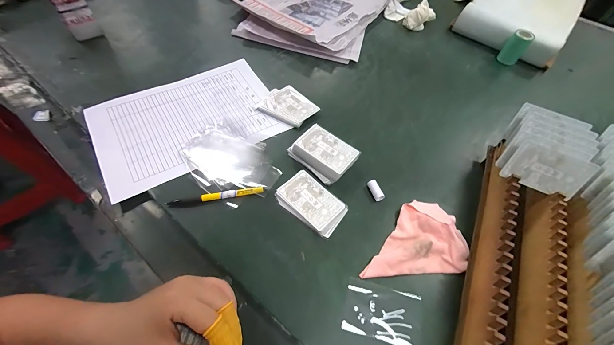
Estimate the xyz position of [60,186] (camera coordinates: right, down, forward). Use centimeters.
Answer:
(-98.4, 5.6, 104.8)

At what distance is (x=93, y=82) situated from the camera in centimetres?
48.4

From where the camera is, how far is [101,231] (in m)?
1.095

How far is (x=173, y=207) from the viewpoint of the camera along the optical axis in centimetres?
35.9

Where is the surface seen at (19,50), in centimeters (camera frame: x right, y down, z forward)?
(-57.6, -24.5, 52.7)

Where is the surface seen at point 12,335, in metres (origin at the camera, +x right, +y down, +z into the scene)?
(-0.290, 0.161, 0.259)

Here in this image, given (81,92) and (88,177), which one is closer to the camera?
(88,177)

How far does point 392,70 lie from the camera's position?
56.7 cm

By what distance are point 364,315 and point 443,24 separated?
0.738 meters

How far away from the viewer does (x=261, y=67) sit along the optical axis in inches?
21.05

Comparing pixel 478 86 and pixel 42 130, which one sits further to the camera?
pixel 478 86

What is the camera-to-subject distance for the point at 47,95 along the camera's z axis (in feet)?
1.521

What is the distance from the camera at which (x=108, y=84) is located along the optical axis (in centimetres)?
47.9

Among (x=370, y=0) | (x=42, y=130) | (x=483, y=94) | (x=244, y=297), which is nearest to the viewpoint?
(x=244, y=297)

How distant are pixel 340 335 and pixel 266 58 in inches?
20.31

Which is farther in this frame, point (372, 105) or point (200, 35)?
point (200, 35)

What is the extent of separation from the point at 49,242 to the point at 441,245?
4.651 ft

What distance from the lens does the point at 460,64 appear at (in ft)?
1.937

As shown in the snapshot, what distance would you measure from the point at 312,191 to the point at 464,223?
0.755 feet

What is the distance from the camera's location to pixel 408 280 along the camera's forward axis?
0.327 metres

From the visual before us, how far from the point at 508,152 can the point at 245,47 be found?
52.8cm

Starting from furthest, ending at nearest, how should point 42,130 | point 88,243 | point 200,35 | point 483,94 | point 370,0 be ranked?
1. point 88,243
2. point 370,0
3. point 200,35
4. point 483,94
5. point 42,130

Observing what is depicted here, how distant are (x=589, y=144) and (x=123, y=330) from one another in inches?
21.79
